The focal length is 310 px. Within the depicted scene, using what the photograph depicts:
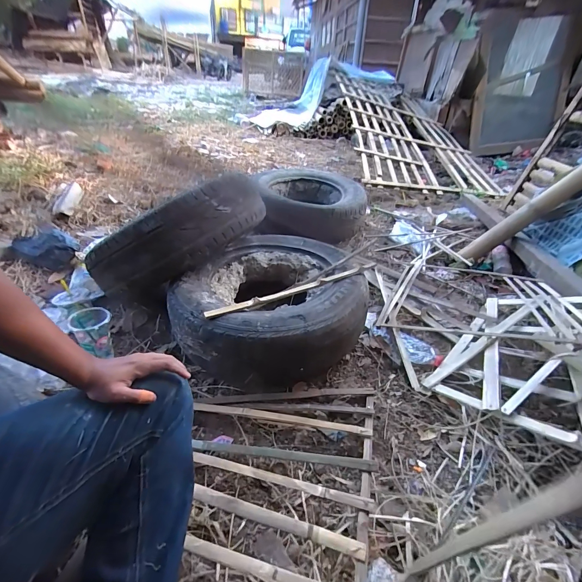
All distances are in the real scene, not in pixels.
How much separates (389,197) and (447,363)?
5.951ft

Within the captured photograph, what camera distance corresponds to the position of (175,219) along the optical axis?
851 millimetres

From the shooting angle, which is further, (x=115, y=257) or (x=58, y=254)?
(x=58, y=254)

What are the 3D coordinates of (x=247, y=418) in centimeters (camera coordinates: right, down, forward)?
(-10.5, 30.3, 74.6)

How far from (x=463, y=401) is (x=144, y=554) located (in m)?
0.71

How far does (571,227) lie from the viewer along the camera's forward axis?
124.4cm

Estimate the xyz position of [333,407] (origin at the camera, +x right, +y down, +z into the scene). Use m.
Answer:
(0.103, 0.284, 0.761)

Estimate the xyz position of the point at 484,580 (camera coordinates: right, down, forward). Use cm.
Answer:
(30.8, 46.2, 49.9)

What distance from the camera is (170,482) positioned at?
19.25 inches

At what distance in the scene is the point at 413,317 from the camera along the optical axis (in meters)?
1.08

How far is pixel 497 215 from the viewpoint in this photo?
199.6 cm

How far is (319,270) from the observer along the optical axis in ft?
3.40

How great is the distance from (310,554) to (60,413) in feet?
1.53

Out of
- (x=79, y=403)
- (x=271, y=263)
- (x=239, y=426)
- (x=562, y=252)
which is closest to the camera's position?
(x=79, y=403)

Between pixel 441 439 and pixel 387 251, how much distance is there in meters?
0.92

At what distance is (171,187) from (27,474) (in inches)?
72.54

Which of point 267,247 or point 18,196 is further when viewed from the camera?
point 18,196

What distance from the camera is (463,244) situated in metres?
1.54

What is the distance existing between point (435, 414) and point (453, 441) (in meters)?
0.07

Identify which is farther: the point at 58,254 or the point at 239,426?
the point at 58,254

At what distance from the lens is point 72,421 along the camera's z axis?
44.0cm

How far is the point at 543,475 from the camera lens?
2.137ft

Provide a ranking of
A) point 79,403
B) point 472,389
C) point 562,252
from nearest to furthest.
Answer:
point 79,403, point 472,389, point 562,252
